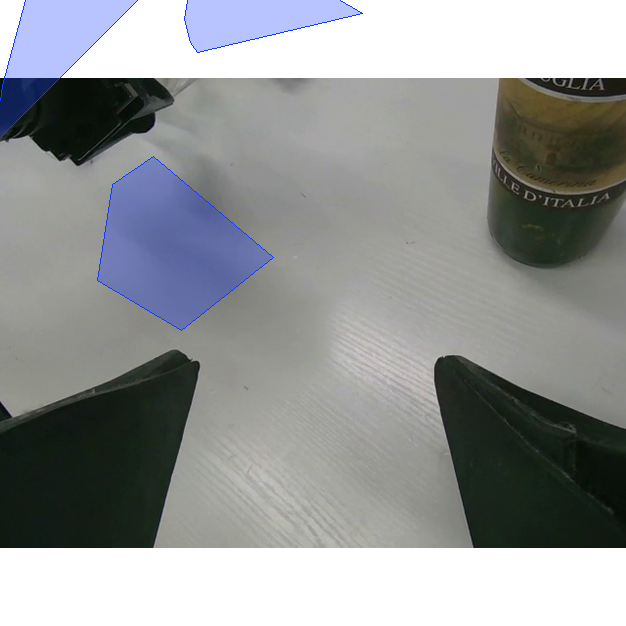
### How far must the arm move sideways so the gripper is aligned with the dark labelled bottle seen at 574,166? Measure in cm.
12 centimeters right

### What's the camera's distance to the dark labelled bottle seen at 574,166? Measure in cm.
~19 centimeters

